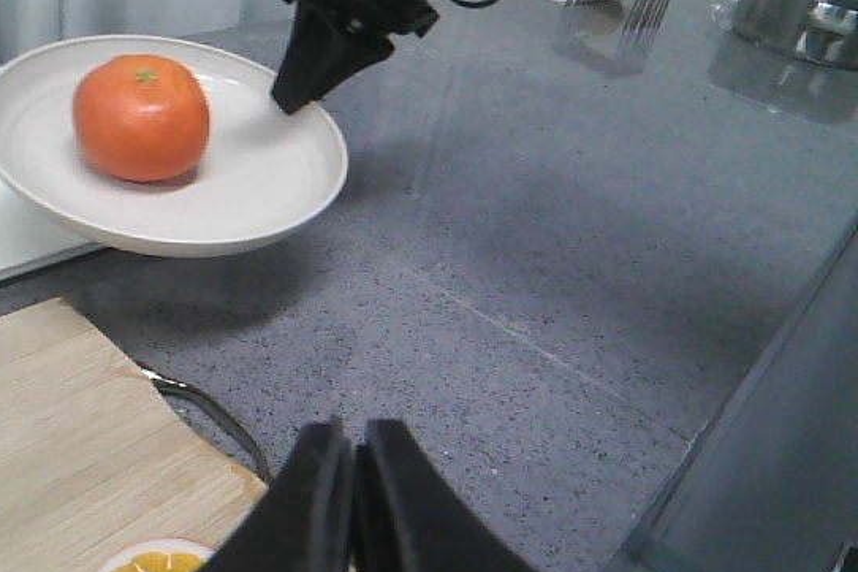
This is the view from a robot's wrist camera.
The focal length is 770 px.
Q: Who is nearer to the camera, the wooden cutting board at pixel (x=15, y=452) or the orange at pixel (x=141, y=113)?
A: The wooden cutting board.
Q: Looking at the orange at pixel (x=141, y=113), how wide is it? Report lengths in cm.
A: I'd put it at 6.9 cm.
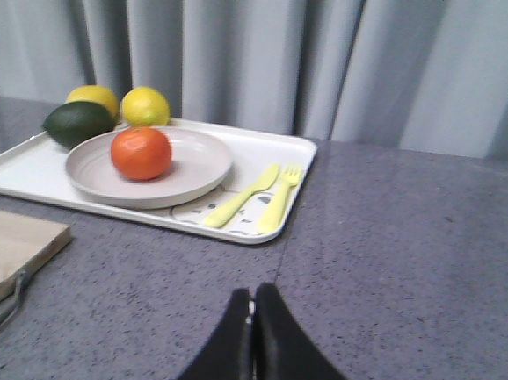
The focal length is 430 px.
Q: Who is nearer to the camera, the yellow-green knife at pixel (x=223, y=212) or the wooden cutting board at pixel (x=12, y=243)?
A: The wooden cutting board.
